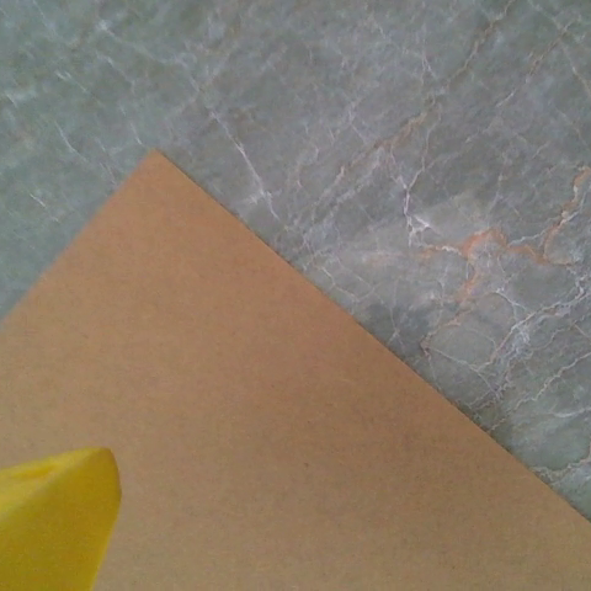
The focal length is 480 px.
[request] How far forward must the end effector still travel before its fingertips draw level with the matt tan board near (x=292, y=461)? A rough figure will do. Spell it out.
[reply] six centimetres
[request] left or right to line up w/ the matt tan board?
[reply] left
